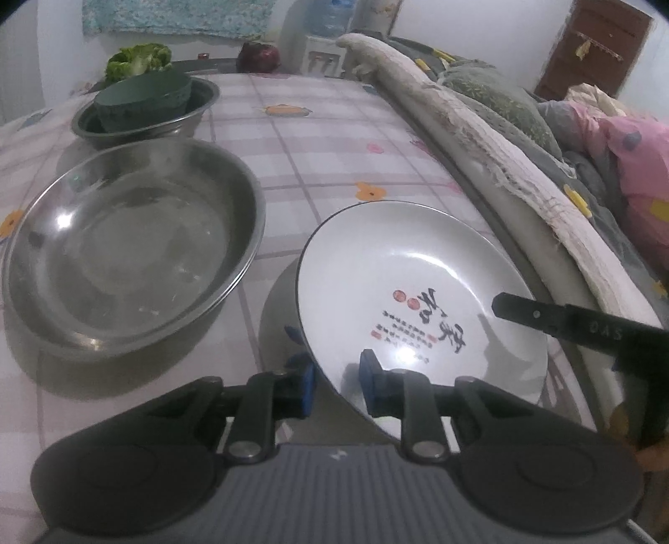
3D dist the white quilted cover at (x=481, y=138) to the large steel bowl at (x=130, y=247):
439 mm
range the red cabbage at (x=259, y=57) to pixel (x=524, y=298):
660 mm
the checked flower-print cloth at (x=335, y=147) depth (from camera):
331 mm
measured distance the white plate at (x=418, y=293) to the checked flower-print cloth at (x=335, y=147):
210 mm
